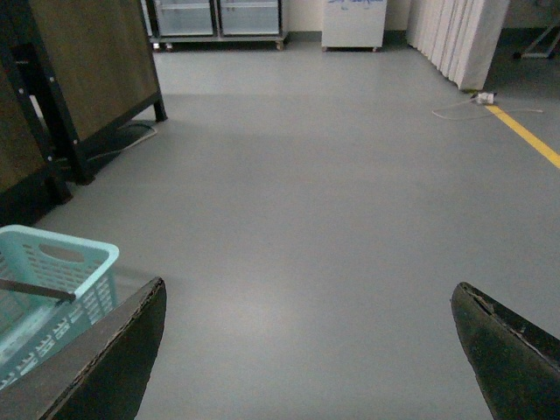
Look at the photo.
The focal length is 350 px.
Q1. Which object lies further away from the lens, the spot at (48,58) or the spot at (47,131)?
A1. the spot at (47,131)

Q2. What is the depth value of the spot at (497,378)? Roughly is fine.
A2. around 8 cm

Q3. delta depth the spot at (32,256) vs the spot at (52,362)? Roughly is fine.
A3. around 64 cm

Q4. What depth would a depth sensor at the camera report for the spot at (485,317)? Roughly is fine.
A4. around 8 cm

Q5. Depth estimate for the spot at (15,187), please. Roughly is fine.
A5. around 96 cm

